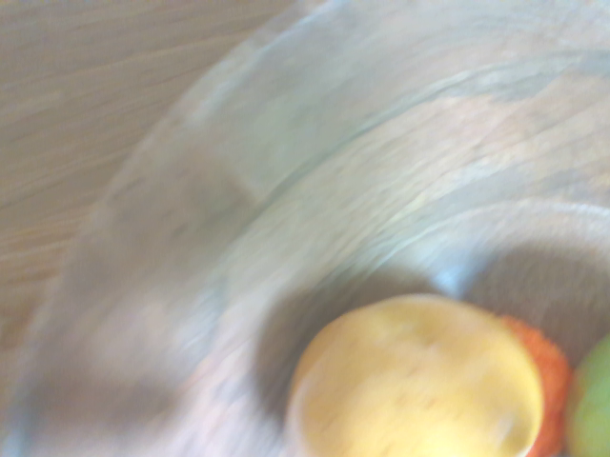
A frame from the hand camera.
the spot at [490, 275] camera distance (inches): 8.5
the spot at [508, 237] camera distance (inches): 8.5
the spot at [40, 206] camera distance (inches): 9.9
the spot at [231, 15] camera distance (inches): 9.8
